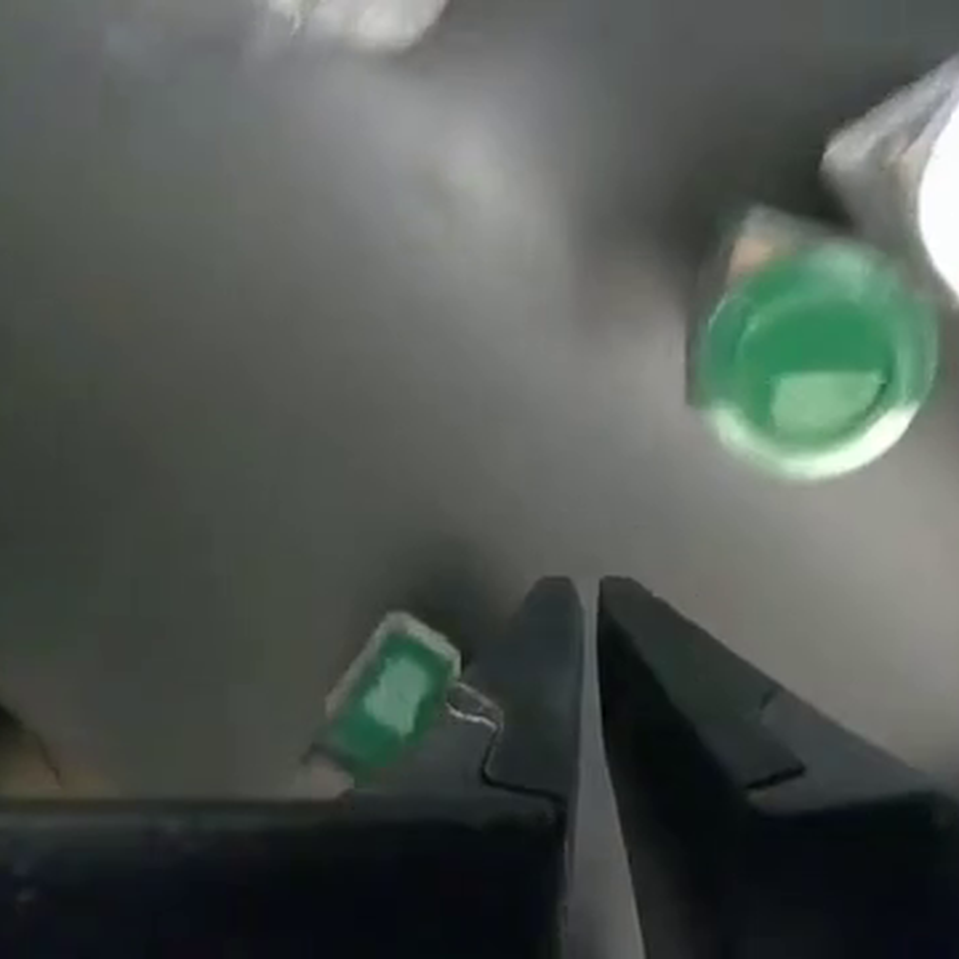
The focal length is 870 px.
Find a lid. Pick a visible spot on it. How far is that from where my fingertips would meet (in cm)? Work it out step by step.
Where the fingertips would meet: at (605, 621), depth ~ 10.9 cm
Lid: at (819, 350), depth ~ 16.1 cm
Forward = object depth - fingertip depth = 16.1 - 10.9 = 5.2 cm
Right of the fingertips ~ 4.5 cm
Down from the fingertips ~ -4.1 cm
Total distance = sqrt(forward**2 + right**2 + down**2) = sqrt(5.2**2 + 4.5**2 + (-4.1)**2) = 8.0 cm
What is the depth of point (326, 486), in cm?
31.7
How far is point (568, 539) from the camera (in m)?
0.306
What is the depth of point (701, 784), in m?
0.066
